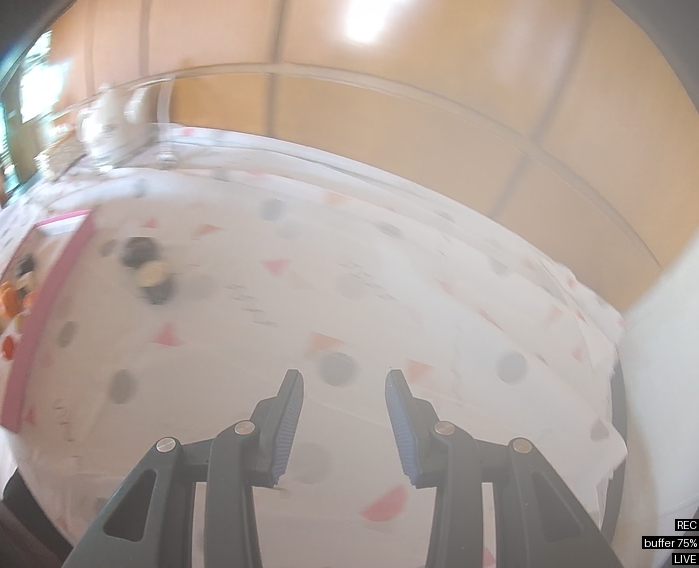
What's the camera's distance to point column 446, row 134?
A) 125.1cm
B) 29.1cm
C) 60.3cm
B
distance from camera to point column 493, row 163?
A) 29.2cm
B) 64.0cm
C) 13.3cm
A
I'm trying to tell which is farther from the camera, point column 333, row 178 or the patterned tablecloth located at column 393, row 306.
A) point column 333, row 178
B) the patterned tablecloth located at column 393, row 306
A
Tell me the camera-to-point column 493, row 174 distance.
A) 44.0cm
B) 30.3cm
B
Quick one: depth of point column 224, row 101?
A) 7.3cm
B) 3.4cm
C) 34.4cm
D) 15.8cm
C
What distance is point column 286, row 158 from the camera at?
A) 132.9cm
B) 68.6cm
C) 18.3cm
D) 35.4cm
D
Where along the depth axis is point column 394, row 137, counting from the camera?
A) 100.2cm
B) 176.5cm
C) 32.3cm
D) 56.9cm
C
